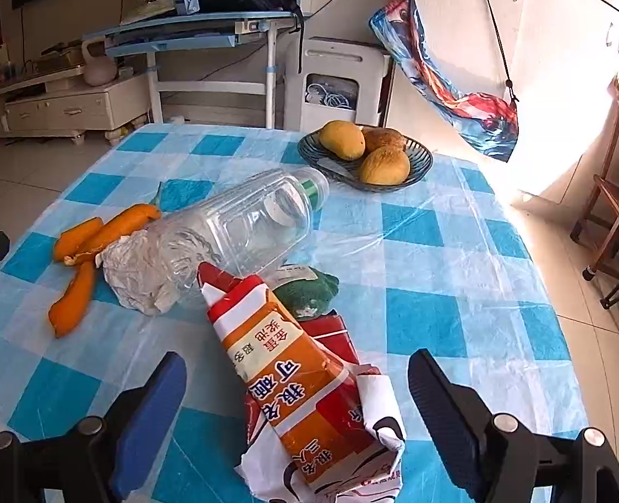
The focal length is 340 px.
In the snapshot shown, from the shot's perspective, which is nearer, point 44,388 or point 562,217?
point 44,388

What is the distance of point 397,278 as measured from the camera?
9.68 inches

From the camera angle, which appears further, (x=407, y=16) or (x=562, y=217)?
(x=562, y=217)

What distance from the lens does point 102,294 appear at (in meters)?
0.210

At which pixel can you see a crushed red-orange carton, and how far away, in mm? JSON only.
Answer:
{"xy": [314, 406], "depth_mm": 134}

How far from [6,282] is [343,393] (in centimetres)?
28.6

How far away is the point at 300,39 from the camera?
98.0 cm

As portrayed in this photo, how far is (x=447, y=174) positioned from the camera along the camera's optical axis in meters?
0.379

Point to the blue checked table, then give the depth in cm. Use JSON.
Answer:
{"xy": [435, 252], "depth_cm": 27.0}

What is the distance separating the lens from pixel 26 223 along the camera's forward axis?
0.922 m

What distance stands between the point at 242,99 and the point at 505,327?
1555mm

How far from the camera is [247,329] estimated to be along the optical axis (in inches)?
5.63

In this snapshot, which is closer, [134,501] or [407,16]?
[134,501]

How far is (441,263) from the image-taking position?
26.1 centimetres

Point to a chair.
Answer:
(613, 195)

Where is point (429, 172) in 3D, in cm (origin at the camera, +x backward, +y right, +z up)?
(-37.7, 14.2, 9.4)

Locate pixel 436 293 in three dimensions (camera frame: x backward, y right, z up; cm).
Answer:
(-23.6, 9.3, -3.0)

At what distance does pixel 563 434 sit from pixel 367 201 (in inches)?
10.30

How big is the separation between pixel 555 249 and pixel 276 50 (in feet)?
4.313

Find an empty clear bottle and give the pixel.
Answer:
[242, 225]

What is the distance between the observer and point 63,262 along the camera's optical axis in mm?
229
